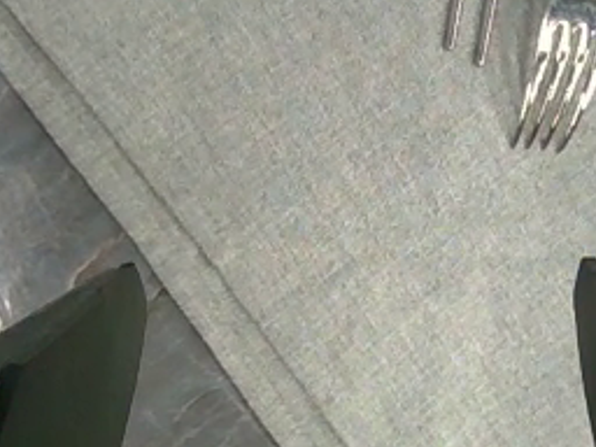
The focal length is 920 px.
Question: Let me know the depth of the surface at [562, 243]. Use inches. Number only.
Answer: 12.7

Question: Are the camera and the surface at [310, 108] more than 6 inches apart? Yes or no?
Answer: yes

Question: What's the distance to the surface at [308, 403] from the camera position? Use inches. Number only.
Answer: 12.2

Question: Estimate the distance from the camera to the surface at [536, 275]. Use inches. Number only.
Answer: 12.7

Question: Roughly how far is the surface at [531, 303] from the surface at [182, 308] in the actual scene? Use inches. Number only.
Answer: 4.9

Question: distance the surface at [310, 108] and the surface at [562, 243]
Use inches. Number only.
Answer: 4.1

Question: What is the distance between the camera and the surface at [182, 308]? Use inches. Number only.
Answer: 11.5

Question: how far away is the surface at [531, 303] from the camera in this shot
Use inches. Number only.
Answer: 12.7

